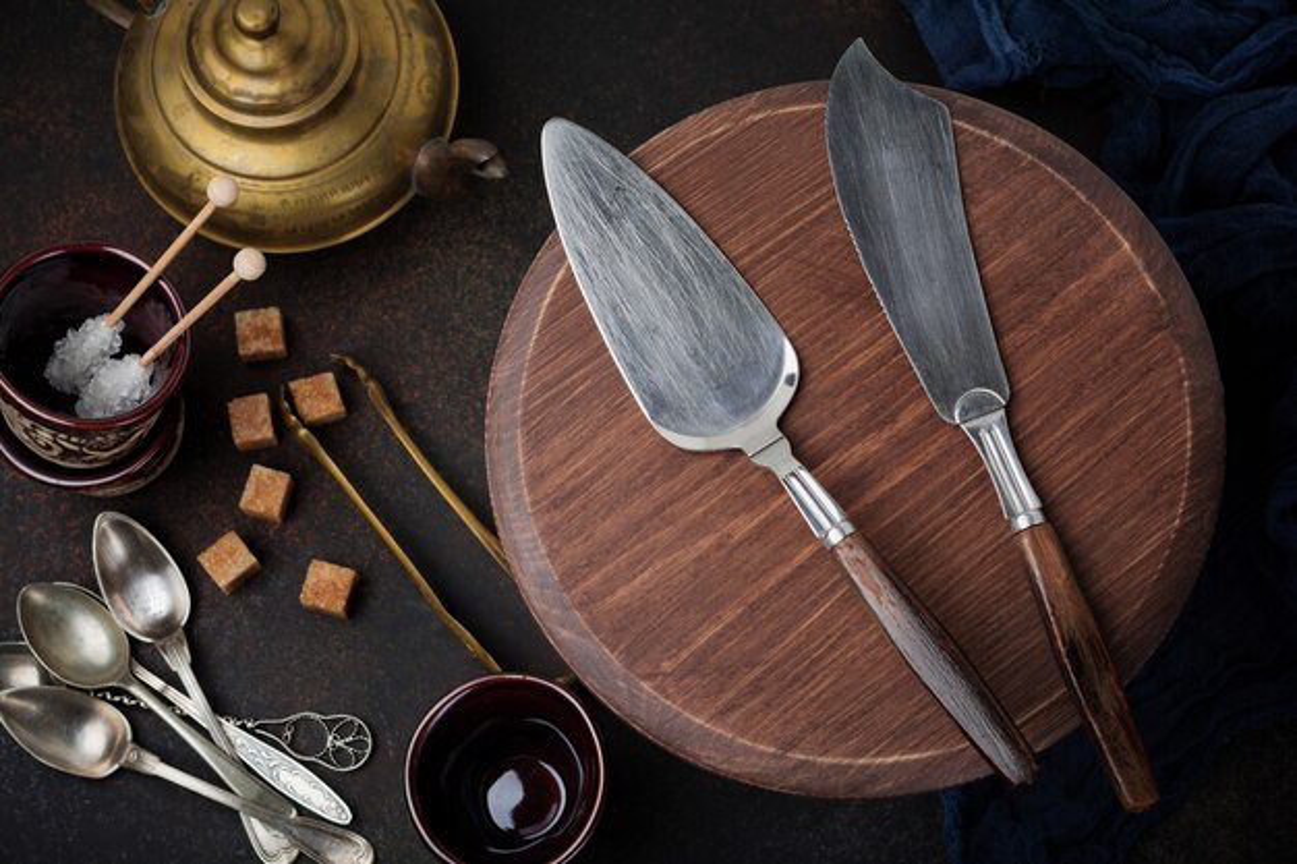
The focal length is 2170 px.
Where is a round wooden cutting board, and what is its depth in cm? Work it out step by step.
Pixel: (873, 438)
Opposite edges: (537, 612), (1196, 307)
Size in the image = sqrt((1196 - 537)^2 + (612 - 307)^2) = 726 px
Real size: about 24.4 cm
Distance from the camera = focal length * real size / size in the image = 2170 * 24.4 / 726 = 72.9 cm
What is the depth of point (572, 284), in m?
0.738
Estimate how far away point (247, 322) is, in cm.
87.8
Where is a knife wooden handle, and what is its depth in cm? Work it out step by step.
Pixel: (1088, 668)
Opposite edges: (1032, 527), (1144, 809)
Size in the image = sqrt((1144 - 1032)^2 + (809 - 527)^2) = 303 px
Real size: about 9.7 cm
Distance from the camera = focal length * real size / size in the image = 2170 * 9.7 / 303 = 69.5 cm
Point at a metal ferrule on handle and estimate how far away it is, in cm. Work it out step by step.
Pixel: (1003, 465)
Opposite edges: (970, 394), (1030, 525)
Size in the image = sqrt((1030 - 970)^2 + (525 - 394)^2) = 144 px
Real size: about 4.7 cm
Distance from the camera = focal length * real size / size in the image = 2170 * 4.7 / 144 = 70.8 cm
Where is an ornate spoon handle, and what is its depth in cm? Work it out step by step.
Pixel: (264, 759)
Opposite edges: (131, 664), (351, 819)
Size in the image = sqrt((351 - 131)^2 + (819 - 664)^2) = 269 px
Real size: about 10.7 cm
Distance from the camera = focal length * real size / size in the image = 2170 * 10.7 / 269 = 86.3 cm
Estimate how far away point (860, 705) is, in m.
0.726
